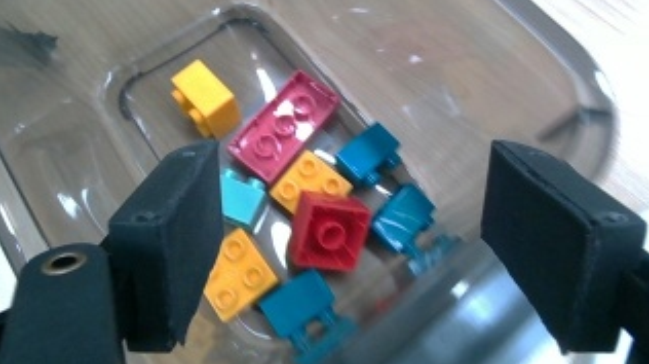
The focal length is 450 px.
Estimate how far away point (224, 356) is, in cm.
21.7
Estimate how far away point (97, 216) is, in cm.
24.6
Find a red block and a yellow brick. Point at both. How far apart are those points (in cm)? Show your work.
Red block: pixel (265, 147), depth: about 24.4 cm
Yellow brick: pixel (204, 97), depth: about 23.3 cm
Difference in the image plane: about 4.0 cm
Depth difference = 24.4 - 23.3 = 1.1 cm
Distance = sqrt(difference in the image plane^2 + depth difference^2) = sqrt(4.0^2 + 1.1^2) = 4.1 cm
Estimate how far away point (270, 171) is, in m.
0.239
